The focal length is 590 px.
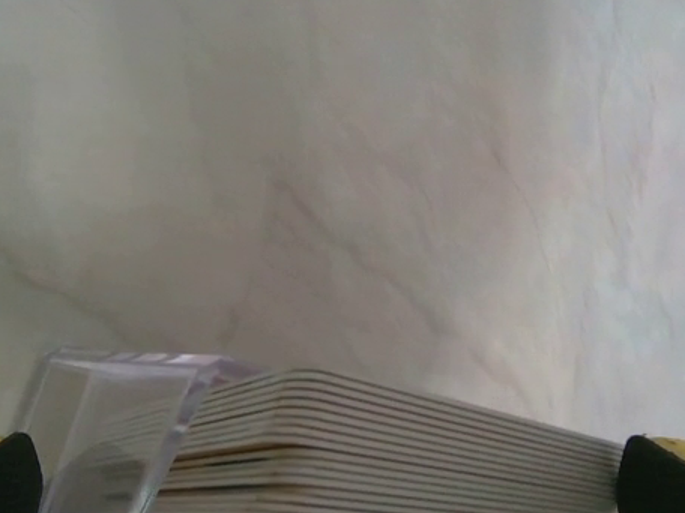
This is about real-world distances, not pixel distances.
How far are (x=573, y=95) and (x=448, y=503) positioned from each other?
147mm

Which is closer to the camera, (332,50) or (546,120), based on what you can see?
(332,50)

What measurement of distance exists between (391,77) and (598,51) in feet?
0.279

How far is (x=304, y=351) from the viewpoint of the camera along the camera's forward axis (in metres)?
0.150

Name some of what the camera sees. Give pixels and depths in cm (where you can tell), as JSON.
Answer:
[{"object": "credit cards", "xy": [377, 462], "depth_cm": 7.9}, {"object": "clear plastic rack", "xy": [99, 432]}]

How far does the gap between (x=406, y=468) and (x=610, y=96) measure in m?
0.165

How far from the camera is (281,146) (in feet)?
0.443

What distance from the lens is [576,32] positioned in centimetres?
18.3

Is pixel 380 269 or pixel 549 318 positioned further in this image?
pixel 549 318

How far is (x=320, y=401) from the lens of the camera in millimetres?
75

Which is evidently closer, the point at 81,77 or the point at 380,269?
the point at 81,77

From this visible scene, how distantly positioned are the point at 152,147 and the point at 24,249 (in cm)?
3.1

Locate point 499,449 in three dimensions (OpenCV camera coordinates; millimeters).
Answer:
(23, 29, 89)

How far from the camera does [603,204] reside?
208mm

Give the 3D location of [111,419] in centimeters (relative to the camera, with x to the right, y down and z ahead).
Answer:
(-4.1, 2.9, 10.5)

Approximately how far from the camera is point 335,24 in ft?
0.447

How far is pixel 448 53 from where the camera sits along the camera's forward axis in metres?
0.156

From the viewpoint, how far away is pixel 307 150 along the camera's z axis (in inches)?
5.47
